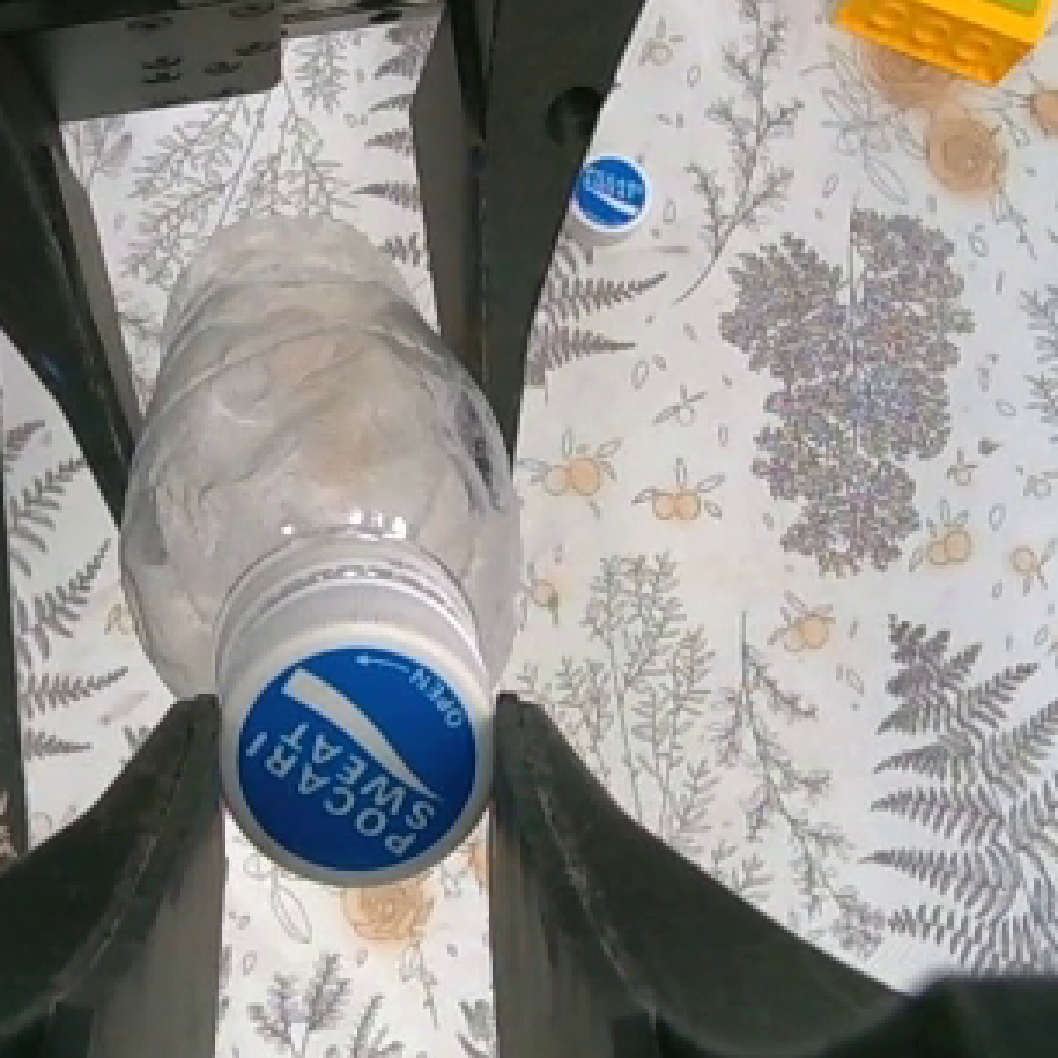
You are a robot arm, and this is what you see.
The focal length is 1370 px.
The depth of the blue-and-white bottle cap at 352,674 relative to the floral table cloth at 858,633, from the camera's perspective: closer.
The floral table cloth at 858,633, compared to the blue-and-white bottle cap at 352,674, appears on the right side in the image.
